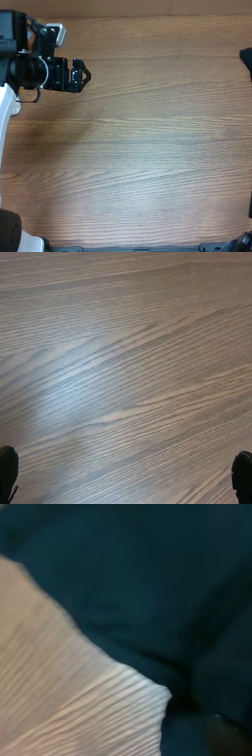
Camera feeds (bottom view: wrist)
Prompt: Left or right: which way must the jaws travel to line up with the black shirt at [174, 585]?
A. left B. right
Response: B

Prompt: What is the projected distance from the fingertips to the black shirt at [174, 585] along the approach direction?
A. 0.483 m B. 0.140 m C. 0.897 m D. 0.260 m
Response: B

